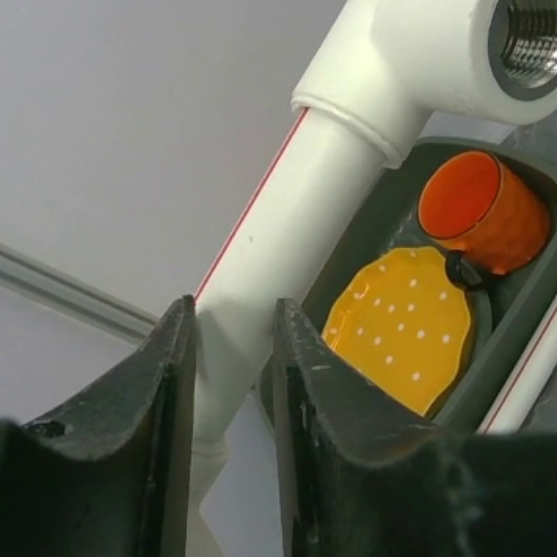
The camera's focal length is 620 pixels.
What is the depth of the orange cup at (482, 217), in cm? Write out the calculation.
True size ≈ 8.2 cm
Endpoints: (450, 250), (520, 180)
Size in pixels = √((520 - 450)² + (250 - 180)²) = 99 px
Depth = focal length · true size / size in pixels = 620 · 8.2 / 99 = 51.4 cm
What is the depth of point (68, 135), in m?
0.598
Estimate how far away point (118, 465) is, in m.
0.060
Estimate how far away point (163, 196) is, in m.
0.651
